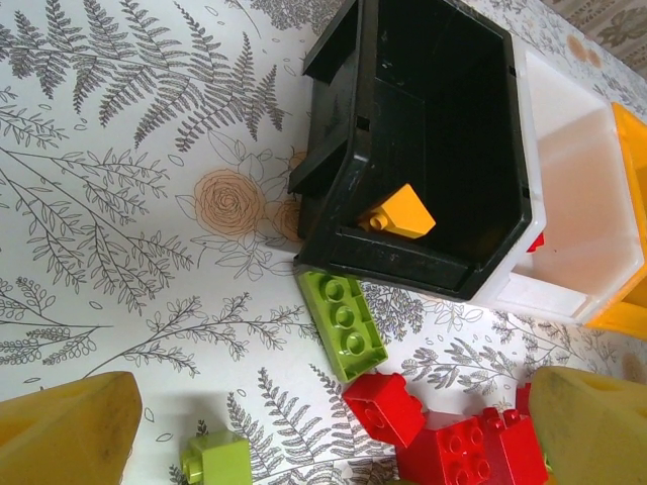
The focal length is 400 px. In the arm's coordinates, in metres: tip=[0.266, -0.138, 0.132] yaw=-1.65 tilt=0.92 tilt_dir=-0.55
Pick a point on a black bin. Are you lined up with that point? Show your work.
Black bin: pixel (404, 261)
Going straight down, the gripper lands at: (210, 385)
Offset right in the picture ≈ 0.091 m
Offset up in the picture ≈ 0.064 m
Picture right, in the arm's axes = (cos(yaw), sin(yaw)) = (cos(-1.65), sin(-1.65)) = (-0.079, -0.997)
Picture up, in the arm's axes = (-sin(yaw), cos(yaw)) = (0.997, -0.079)
Move = offset right × picture right + offset up × picture up = 0.091 × (-0.079, -0.997) + 0.064 × (0.997, -0.079) = (0.057, -0.096) m
Target = tip + move = (0.266, -0.138) + (0.057, -0.096) = (0.323, -0.234) m
Length of the move = √(0.057² + (-0.096)²) = 0.112 m
Lined up (within 0.02 m)? 0.112 ≥ 0.02, so no
